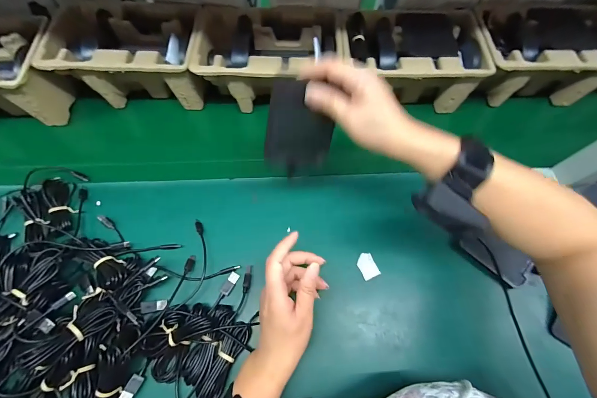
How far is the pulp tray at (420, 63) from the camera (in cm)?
49.4
